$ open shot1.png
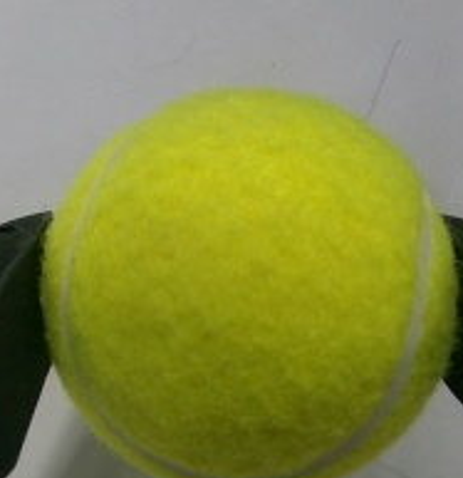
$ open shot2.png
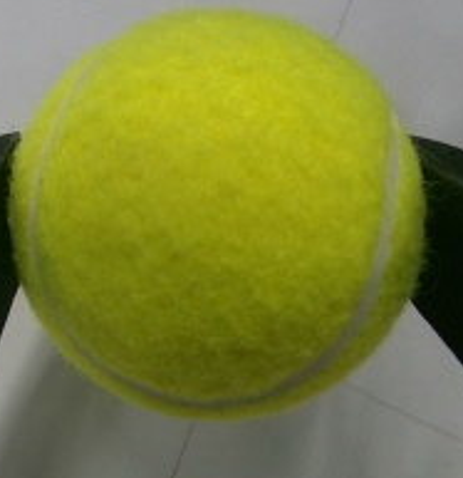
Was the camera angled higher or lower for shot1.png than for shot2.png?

Higher

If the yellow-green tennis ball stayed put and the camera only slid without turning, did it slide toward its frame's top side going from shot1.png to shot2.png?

No

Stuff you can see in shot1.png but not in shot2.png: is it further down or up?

Up

